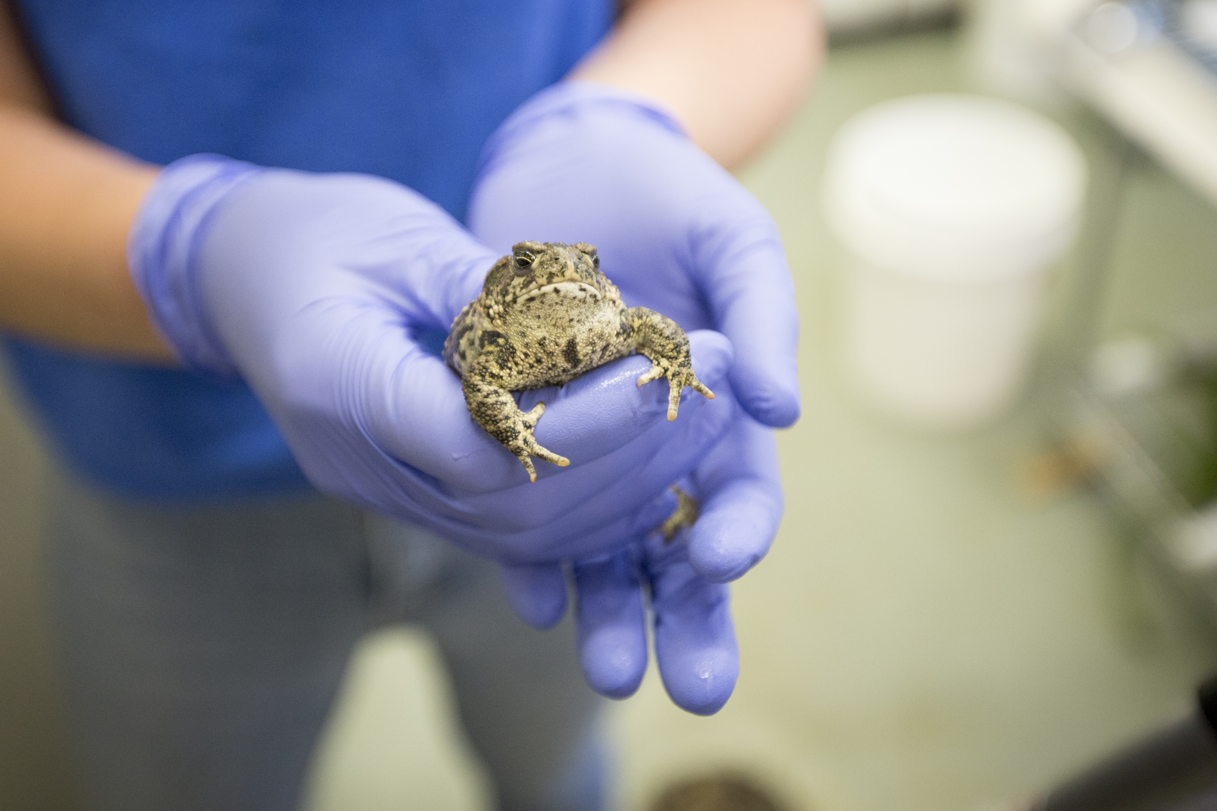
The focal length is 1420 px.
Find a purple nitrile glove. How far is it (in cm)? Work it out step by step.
Position in the image: (684, 280)
Opposite edges: (619, 89), (714, 708)
Apparent size = √((714 − 619)² + (708 − 89)²) = 626 px
Actual size ≈ 19.0 cm
Depth = focal length × actual size ÷ apparent size = 1420 × 19.0 ÷ 626 = 43.1 cm
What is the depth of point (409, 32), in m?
0.465
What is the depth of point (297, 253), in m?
0.416
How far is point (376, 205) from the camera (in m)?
0.429
